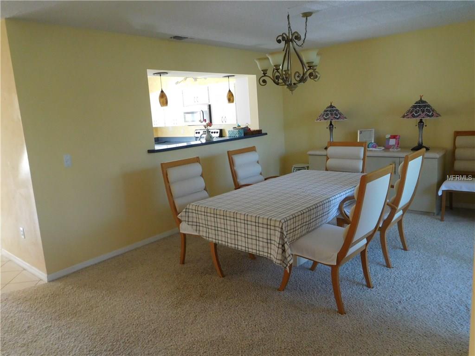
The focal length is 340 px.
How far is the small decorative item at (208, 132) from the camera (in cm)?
472.9
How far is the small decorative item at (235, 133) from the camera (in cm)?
533.2
